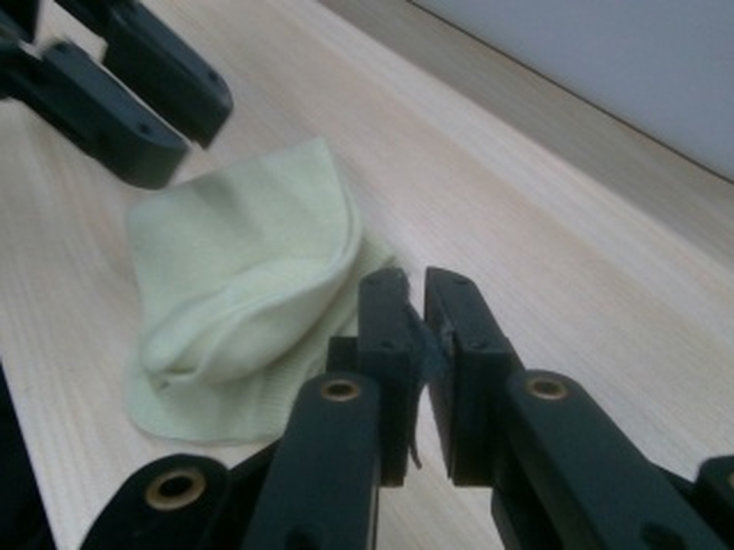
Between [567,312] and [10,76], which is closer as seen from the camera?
[10,76]

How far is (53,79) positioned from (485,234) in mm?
140

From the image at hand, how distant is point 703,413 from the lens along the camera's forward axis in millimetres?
141

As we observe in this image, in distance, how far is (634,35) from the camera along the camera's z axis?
0.166 m

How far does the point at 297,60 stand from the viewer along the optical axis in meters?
0.252

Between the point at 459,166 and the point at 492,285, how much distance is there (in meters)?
0.056

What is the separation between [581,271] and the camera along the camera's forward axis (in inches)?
6.65

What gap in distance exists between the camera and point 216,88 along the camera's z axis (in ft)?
0.524

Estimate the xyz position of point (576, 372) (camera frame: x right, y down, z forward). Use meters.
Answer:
(0.064, 0.030, 0.151)

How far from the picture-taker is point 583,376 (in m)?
0.151

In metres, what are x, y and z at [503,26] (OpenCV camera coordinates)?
(0.059, -0.108, 0.215)

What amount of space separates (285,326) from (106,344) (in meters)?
0.076

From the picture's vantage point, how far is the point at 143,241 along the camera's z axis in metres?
0.189

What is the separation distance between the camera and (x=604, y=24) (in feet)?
0.568

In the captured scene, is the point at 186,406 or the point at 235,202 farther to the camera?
the point at 235,202

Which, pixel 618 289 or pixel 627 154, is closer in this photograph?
pixel 618 289

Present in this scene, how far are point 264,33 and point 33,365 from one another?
19.8 cm
